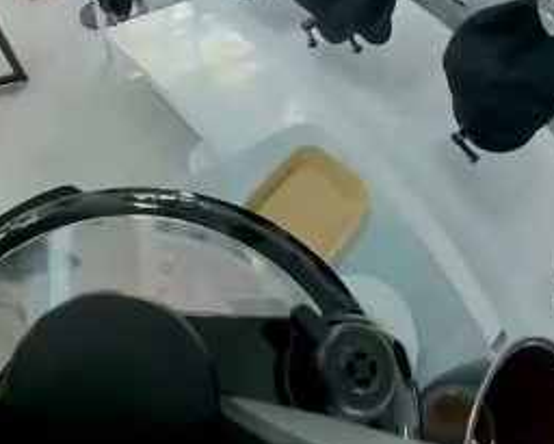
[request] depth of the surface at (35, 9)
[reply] Somewhere near 1.420 meters.
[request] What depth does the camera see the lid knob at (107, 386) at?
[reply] It's about 0.076 meters away.
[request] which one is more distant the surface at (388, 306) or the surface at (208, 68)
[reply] The surface at (208, 68) is further.
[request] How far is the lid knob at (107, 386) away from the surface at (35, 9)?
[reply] Roughly 2.325 meters.
